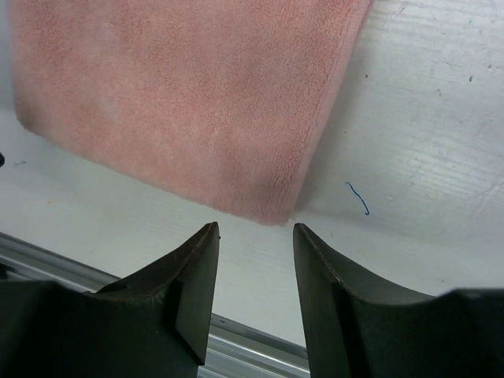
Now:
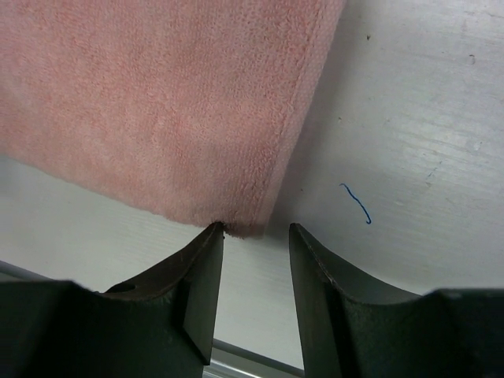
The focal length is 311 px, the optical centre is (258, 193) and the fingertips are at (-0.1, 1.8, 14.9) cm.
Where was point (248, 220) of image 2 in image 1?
[276, 209]
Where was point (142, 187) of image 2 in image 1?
[196, 181]
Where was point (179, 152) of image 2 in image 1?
[228, 153]
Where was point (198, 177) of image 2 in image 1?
[241, 173]
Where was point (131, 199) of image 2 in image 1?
[185, 191]
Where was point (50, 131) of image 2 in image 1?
[128, 137]
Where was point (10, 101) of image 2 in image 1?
[100, 115]
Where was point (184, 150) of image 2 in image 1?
[233, 152]
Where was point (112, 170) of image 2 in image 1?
[173, 168]
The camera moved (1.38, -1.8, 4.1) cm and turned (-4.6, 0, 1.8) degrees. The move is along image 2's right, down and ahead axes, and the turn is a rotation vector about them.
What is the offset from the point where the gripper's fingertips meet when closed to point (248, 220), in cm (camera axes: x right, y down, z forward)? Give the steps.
Same point in image 1: (276, 209)
Lens distortion: small
Without the rotation = (276, 209) rotated by (4.6, 0, -1.8) degrees = (276, 183)
Shift in y = 183 − 220 = -37 px
Pixels from centre = 183 − 193 = -10 px
Depth = (focal length × move down − pixels from centre × move ahead) / shift = (311 × (-1.8) − (-10) × 4.1) / (-37) = (-559.8 − (-41)) / (-37) = -518.8 / (-37) = 14.0 cm
Right of the camera = (x − centre x) × depth / focal length = (248 − 258) × 14.0 / 311 = -0.5 cm
Down from the camera = (y − centre y) × depth / focal length = (220 − 193) × 14.0 / 311 = 1.2 cm
Offset = (right, down, depth) − fingertips = (-0.5, 1.2, 14.0) − (-0.1, 1.8, 14.9) = (-0.4, -0.6, -0.9) cm
Between the fingers? maybe
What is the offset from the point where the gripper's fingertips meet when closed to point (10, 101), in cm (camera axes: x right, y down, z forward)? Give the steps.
Same point in image 1: (100, 115)
Lens distortion: small
Without the rotation = (100, 115) rotated by (4.6, 0, -1.8) degrees = (94, 93)
Shift in x = 94 − 10 = 84 px
Pixels from centre = 94 − 258 = -164 px
Depth = (focal length × move right − pixels from centre × move ahead) / shift = (311 × 1.38 − (-164) × 4.1) / 84 = (429.18 − (-672.4)) / 84 = 1101.58 / 84 = 13.1 cm
Right of the camera ≈ -10.6 cm
Down from the camera ≈ -3.9 cm
Offset = (right, down, depth) − fingertips = (-10.6, -3.9, 13.1) − (-0.1, 1.8, 14.9) = (-10.5, -5.7, -1.8) cm
Between the fingers? no
